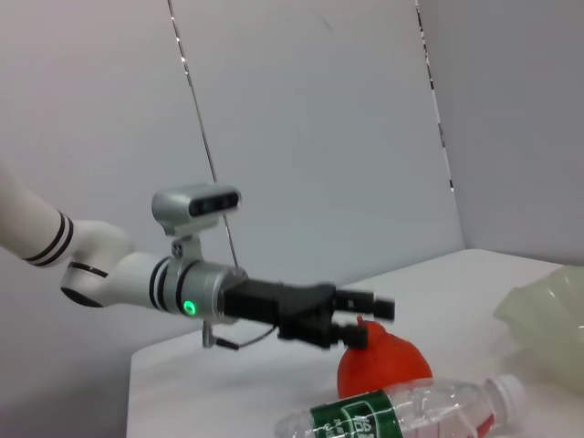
(1) What's the distance to the orange located at (388, 365) from the camera position?
(A) 652 millimetres
(B) 458 millimetres
Solution: (B)
(2) Is it the point at (172, 408) or the point at (141, 331) that's farther from the camera?
(A) the point at (172, 408)
(B) the point at (141, 331)
Solution: (B)
(3) Tell me the distance from the viewpoint to the point at (487, 87).
(A) 407 millimetres
(B) 1696 millimetres
(C) 3460 millimetres
(D) 831 millimetres
Solution: (D)
(4) Can you measure the point at (172, 408) to the orange located at (388, 365)?
(A) 258 millimetres
(B) 168 millimetres
(C) 71 millimetres
(D) 109 millimetres
Solution: (A)
(5) What's the distance to the point at (286, 24) from the camera position?
(A) 484 millimetres
(B) 872 millimetres
(C) 149 millimetres
(D) 268 millimetres
Solution: (B)
